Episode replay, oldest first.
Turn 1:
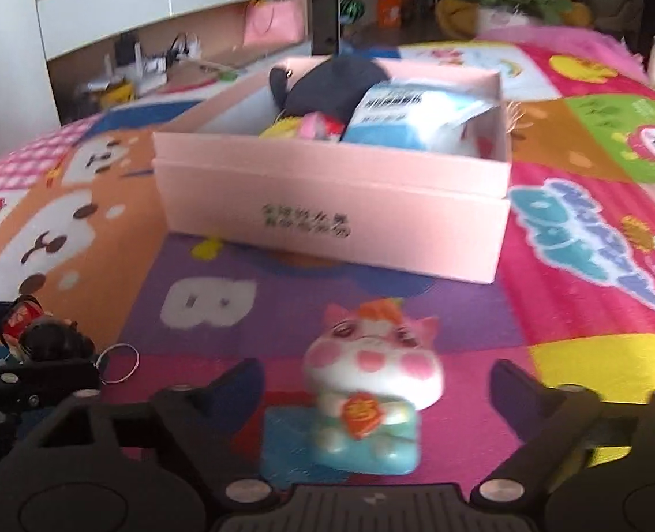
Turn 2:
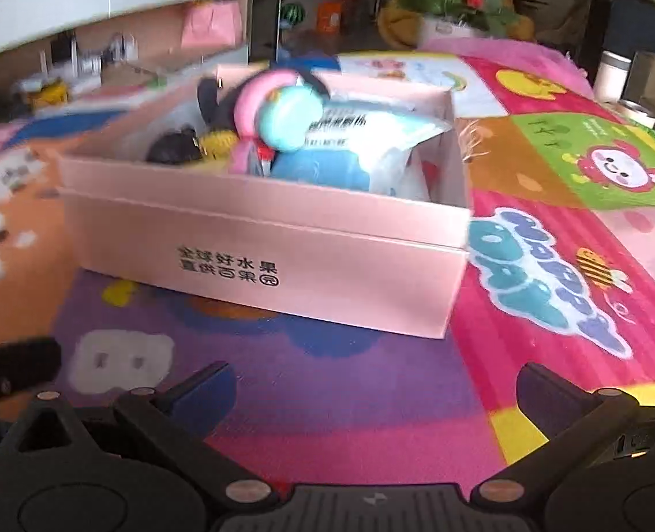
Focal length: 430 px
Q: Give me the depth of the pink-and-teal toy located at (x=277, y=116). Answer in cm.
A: 22.2
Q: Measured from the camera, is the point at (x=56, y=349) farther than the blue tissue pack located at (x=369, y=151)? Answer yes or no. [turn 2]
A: No.
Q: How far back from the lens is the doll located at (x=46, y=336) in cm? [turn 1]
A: 16.4
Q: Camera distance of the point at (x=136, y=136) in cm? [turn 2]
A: 24.4
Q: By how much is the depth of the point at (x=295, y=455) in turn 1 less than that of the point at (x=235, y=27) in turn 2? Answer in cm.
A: 189.2
